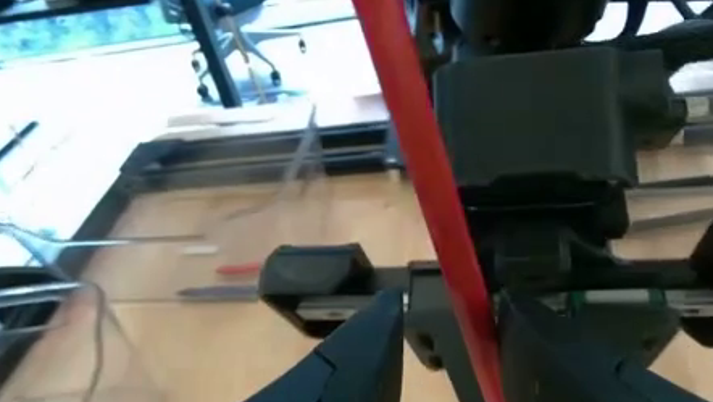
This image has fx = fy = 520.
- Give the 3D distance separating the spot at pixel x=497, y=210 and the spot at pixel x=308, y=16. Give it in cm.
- 339.2 cm
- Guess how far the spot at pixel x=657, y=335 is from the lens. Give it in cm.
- 14.2 cm
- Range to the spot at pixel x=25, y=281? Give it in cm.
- 50.8 cm
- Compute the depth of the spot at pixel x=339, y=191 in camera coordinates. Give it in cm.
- 55.6 cm
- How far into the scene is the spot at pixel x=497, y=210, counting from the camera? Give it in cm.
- 15.4 cm
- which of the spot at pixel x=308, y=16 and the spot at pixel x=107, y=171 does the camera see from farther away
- the spot at pixel x=308, y=16
